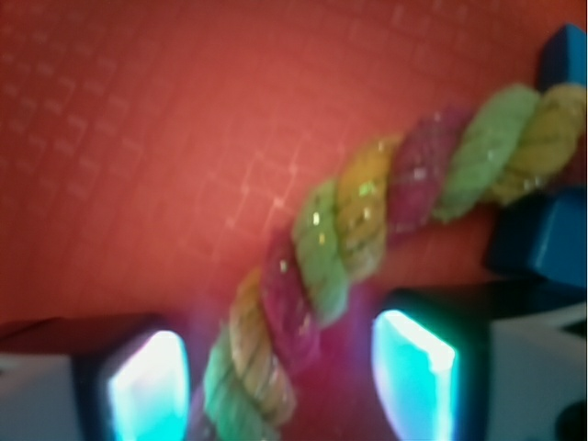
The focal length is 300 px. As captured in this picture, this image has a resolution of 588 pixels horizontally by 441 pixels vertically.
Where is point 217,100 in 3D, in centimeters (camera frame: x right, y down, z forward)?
(-1.9, -3.8, 9.1)

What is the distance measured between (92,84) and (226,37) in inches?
1.78

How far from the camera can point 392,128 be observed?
3.50 inches

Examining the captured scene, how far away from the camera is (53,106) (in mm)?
92

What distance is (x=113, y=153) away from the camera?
0.09 m

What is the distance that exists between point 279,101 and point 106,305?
0.262 feet

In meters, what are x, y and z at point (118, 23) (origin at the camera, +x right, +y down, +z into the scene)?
(-0.052, -0.065, 0.092)

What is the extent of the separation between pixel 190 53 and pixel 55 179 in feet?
0.19

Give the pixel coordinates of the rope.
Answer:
(367,240)

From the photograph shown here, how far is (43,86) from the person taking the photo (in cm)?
9.2

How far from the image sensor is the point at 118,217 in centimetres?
9.0

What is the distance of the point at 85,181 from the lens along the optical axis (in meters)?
0.09

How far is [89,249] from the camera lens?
3.52 inches

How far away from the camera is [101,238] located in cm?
9.0

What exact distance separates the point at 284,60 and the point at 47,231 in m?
0.09
